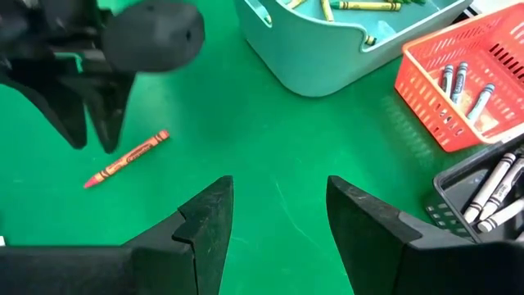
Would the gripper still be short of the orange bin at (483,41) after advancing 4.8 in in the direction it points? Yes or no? yes
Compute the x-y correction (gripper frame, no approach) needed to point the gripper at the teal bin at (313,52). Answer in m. 0.032 m to the right / 0.050 m up
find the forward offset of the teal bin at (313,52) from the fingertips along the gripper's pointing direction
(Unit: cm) 12.8 cm
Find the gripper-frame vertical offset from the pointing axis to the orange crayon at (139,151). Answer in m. 0.044 m down
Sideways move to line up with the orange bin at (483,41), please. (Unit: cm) 24.2 cm to the right
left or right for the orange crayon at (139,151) left
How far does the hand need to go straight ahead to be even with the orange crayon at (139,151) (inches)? 6.0 in
